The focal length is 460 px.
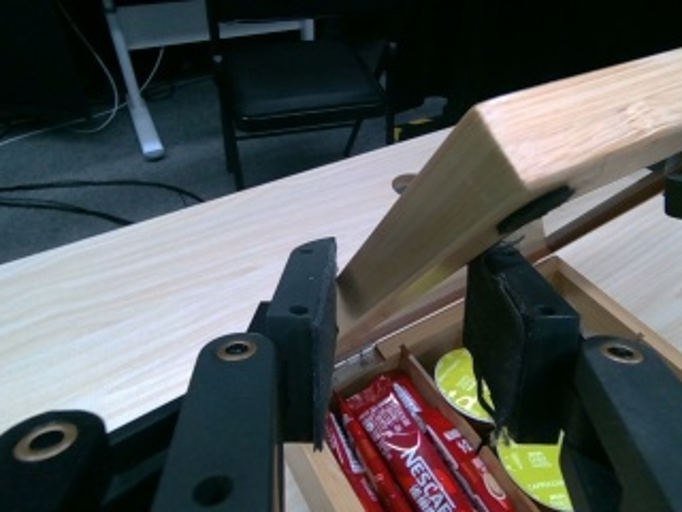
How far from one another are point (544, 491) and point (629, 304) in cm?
25.5

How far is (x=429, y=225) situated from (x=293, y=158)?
5.535 ft

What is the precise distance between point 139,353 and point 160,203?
125.3 cm

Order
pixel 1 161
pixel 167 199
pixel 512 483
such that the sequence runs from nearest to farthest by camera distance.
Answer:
pixel 512 483, pixel 167 199, pixel 1 161

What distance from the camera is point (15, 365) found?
34.8 centimetres

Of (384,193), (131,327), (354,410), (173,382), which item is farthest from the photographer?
(384,193)

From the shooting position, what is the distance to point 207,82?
2.17m

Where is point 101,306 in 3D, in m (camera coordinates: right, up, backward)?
(-0.197, -0.041, -0.391)

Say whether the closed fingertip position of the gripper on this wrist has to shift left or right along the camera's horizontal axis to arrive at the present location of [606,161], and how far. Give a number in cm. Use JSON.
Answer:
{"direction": "right", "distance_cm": 2.1}

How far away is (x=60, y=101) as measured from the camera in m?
1.61

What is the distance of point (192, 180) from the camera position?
160.9 cm

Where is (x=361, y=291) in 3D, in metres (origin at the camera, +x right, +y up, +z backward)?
(0.005, -0.008, -0.109)

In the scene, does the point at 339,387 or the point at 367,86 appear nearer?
the point at 339,387

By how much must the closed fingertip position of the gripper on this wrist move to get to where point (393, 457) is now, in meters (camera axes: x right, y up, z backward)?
(0.010, -0.092, -0.113)

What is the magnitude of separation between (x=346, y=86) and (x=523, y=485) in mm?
1122

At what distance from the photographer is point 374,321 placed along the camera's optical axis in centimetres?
12.5

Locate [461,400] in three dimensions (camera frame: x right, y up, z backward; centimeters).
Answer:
(6.5, -7.8, -24.7)

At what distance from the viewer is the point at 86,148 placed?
174.5 cm

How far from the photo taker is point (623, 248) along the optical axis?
1.474ft

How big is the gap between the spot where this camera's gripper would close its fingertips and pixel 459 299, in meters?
0.19

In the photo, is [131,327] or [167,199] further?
[167,199]

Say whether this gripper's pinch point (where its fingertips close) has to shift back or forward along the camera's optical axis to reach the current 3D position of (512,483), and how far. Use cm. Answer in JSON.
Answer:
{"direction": "forward", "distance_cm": 10.5}

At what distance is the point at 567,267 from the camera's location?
0.33 metres

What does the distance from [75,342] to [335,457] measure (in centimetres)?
24.0

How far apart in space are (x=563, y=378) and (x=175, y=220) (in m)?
0.45

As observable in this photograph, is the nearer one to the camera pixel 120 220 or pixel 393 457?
pixel 393 457

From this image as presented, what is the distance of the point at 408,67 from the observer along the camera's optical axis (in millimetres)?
1674
